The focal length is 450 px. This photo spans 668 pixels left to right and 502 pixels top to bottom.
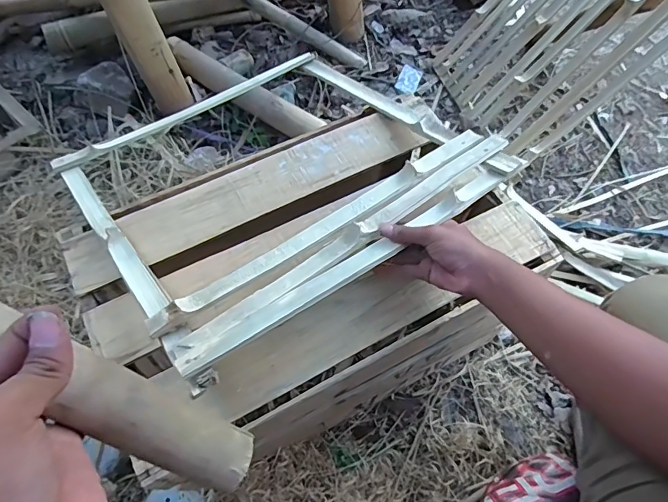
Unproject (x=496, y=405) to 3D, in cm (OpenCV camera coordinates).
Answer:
(29.9, 28.3, 83.5)

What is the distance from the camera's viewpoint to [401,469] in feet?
2.593

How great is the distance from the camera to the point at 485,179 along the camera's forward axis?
1.906 ft

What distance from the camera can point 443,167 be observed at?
59.8cm

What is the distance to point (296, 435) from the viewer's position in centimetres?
76.2

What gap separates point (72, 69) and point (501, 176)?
127.5 cm

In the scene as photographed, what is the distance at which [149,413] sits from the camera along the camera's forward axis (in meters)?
0.295

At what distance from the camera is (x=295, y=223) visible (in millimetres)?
640

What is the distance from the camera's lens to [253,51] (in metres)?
1.328

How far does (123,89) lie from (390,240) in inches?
38.51

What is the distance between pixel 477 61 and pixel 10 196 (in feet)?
4.038

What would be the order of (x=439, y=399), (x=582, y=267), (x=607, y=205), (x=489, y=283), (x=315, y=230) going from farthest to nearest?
(x=607, y=205) > (x=582, y=267) > (x=439, y=399) > (x=315, y=230) > (x=489, y=283)

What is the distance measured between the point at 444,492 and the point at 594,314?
495 millimetres

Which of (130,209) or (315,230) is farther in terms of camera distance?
(130,209)

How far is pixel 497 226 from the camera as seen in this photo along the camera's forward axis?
0.635 metres

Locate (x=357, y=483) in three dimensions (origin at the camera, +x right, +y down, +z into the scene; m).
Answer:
(0.039, 0.384, 0.750)

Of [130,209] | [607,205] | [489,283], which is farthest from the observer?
[607,205]

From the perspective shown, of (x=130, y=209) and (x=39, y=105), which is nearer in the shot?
(x=130, y=209)

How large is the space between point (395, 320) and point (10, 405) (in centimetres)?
44.0

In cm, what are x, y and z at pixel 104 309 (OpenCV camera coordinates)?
(-29.9, 7.6, 59.1)

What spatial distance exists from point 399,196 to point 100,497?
456mm

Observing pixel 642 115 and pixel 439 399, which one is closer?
pixel 439 399

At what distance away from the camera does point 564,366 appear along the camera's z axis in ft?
1.403
